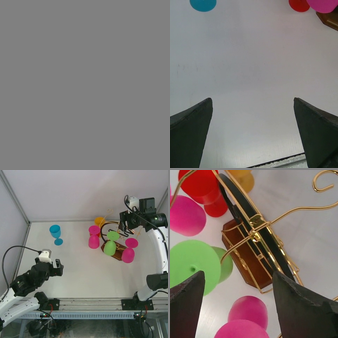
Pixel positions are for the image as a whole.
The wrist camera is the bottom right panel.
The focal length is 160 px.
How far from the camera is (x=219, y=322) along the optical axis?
18.56 inches

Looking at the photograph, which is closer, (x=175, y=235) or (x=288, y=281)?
(x=288, y=281)

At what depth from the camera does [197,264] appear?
0.204 m

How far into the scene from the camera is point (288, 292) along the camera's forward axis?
0.104 m

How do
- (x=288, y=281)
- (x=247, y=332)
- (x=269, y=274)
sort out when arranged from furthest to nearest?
(x=269, y=274) → (x=247, y=332) → (x=288, y=281)

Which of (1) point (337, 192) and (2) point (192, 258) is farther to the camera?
(1) point (337, 192)

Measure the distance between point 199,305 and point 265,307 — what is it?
22.3cm

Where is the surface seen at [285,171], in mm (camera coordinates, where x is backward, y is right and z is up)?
(-492, 93, 248)

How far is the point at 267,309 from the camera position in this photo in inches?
18.79

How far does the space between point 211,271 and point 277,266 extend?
3.29 inches

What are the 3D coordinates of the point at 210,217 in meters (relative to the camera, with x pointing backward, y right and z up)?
(-0.479, -0.132, 0.112)

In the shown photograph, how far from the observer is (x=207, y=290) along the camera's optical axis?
20.2 centimetres

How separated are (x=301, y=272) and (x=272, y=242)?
1.048 ft

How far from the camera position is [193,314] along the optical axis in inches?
4.20

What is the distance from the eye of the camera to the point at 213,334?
47.0 centimetres

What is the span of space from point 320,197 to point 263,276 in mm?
287

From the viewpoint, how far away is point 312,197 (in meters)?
0.491
